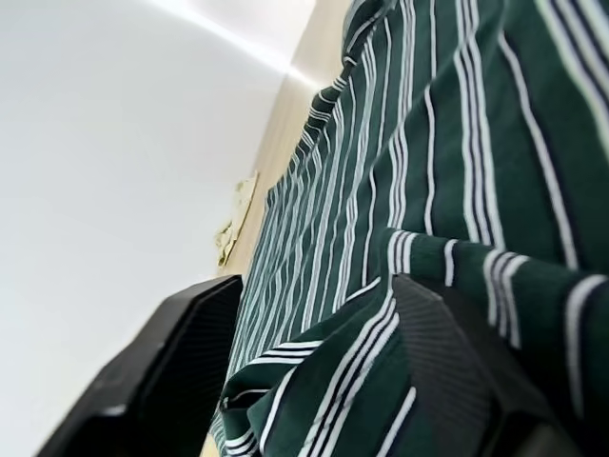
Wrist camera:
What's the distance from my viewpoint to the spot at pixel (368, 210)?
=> The spot at pixel (368, 210) sits about 0.18 m away.
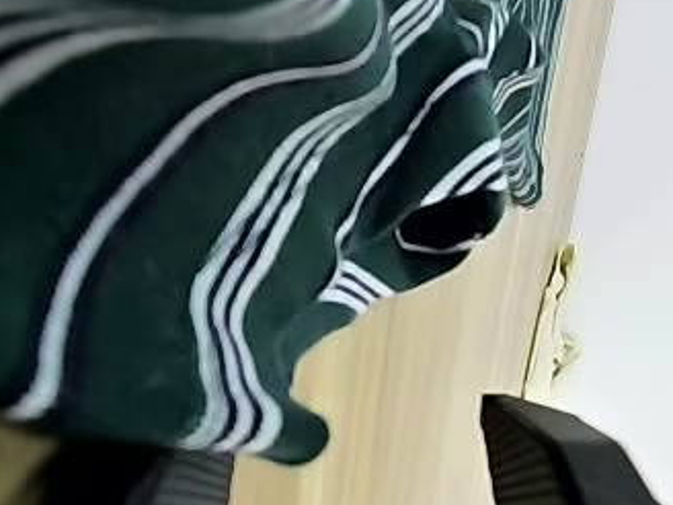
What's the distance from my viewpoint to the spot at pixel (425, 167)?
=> The spot at pixel (425, 167) sits about 0.13 m away.
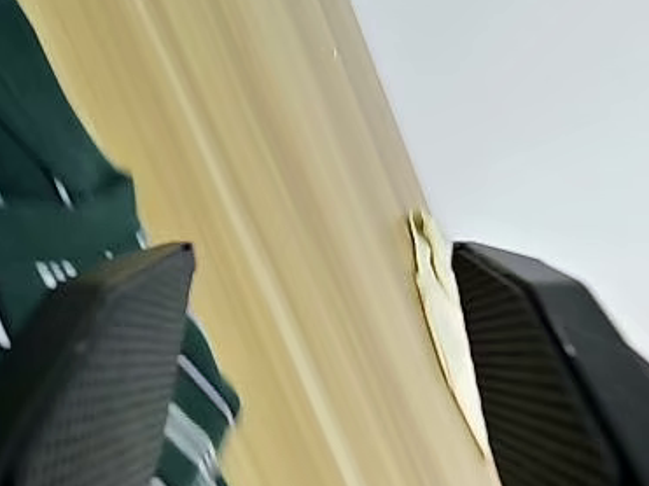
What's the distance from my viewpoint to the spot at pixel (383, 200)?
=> The spot at pixel (383, 200) sits about 0.55 m away.
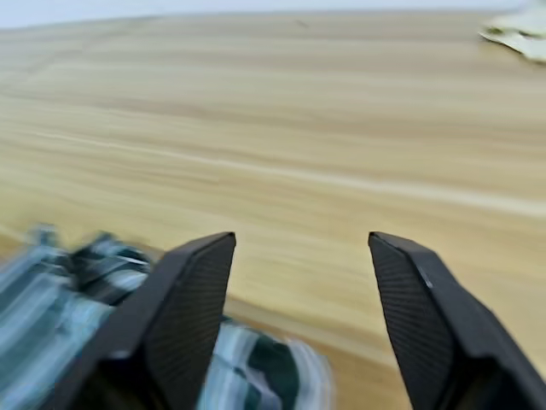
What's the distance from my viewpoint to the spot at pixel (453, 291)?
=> The spot at pixel (453, 291) sits about 0.06 m away.
